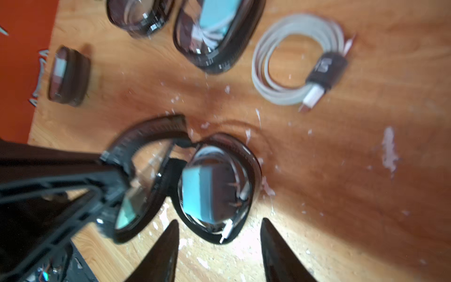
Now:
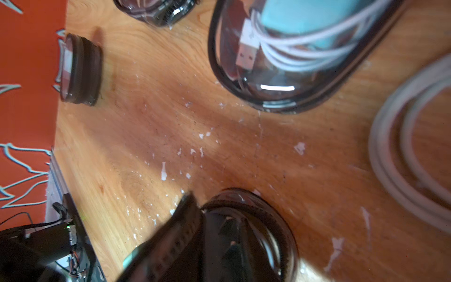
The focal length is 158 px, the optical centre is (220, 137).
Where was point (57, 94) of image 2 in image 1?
[33, 107]
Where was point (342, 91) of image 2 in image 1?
[242, 56]
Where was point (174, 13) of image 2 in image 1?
[152, 28]
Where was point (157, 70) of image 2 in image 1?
[140, 66]
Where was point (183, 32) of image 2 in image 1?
[159, 39]
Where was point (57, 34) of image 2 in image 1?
[39, 54]
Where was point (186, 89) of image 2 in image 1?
[161, 73]
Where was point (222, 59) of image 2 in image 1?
[182, 44]
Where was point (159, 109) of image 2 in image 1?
[141, 92]
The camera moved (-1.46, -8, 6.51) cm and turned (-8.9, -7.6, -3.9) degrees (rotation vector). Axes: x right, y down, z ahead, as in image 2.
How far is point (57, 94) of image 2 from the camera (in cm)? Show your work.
Match in image 1: (33, 107)
Lens distortion: small
Without the rotation = (33, 107) rotated by (8.9, 7.6, 3.9) degrees = (73, 75)
Parallax in y = 75 - 94 = -19 px
Pixels from centre = 75 - 137 = -62 px
Depth = (focal length * move down - pixels from centre * move ahead) / parallax = (158 * (-8) - (-62) * 6.51) / (-19) = (-1264 - (-403.62)) / (-19) = -860.38 / (-19) = 45.3 cm
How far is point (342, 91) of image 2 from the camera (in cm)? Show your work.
Match in image 1: (242, 56)
Lens distortion: small, but non-square pixels can throw off triangulation
Depth: about 8.5 cm
